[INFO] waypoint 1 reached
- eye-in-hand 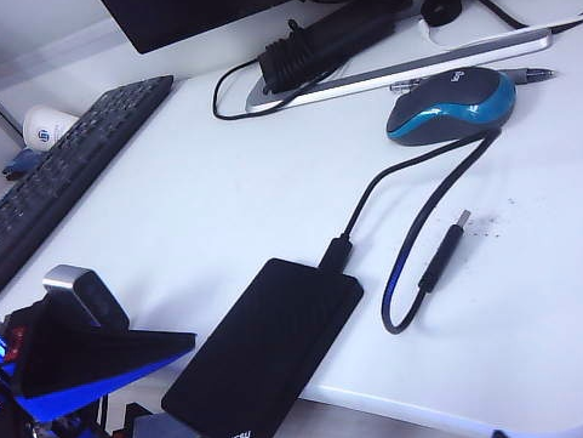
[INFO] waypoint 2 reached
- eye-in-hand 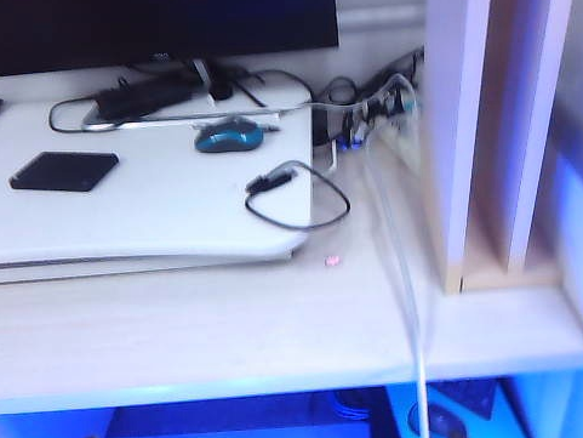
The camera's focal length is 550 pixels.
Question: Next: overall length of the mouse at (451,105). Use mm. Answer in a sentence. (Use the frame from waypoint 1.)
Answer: It comes to about 93 millimeters.

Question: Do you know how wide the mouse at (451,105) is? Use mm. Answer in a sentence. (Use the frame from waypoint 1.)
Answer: My estimate is 50 millimeters.

